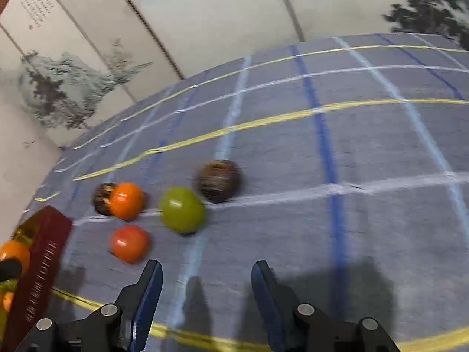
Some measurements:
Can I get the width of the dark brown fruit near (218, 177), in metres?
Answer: 0.038 metres.
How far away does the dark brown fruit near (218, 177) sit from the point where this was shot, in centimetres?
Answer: 18.0 centimetres.
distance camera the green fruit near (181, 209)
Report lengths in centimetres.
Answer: 16.8 centimetres.
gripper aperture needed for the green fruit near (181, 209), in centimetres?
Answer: 3.3 centimetres.
